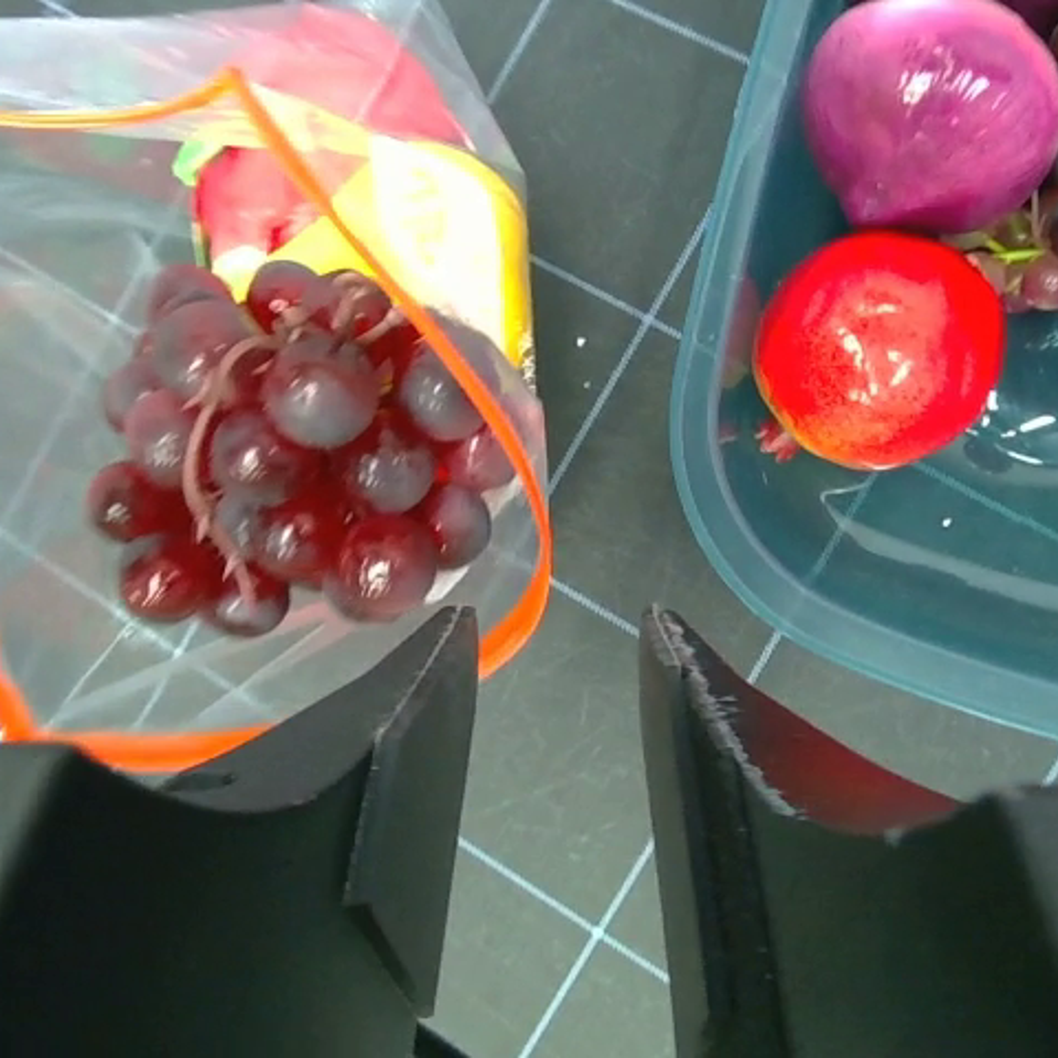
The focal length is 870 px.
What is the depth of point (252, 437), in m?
0.159
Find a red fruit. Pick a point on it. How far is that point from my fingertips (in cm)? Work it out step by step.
Where the fingertips would meet: at (553, 632), depth ≈ 14.9 cm
Red fruit: at (878, 362), depth ≈ 25.2 cm
Forward = object depth - fingertip depth = 25.2 - 14.9 = 10.3 cm
Right of the fingertips ≈ 9.3 cm
Down from the fingertips ≈ -6.6 cm
Straight-line distance = √(forward² + right² + down²) = √(10.3² + 9.3² + (-6.6)²) = 15.4 cm
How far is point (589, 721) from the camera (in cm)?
33.8
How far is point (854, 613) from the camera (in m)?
0.252
